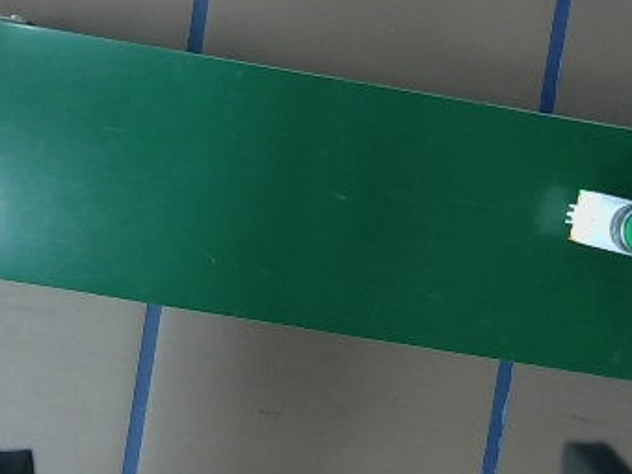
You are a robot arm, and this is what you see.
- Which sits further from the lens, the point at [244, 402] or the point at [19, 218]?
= point at [244, 402]
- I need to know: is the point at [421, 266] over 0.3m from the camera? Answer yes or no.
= yes
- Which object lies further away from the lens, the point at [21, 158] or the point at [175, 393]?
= point at [175, 393]
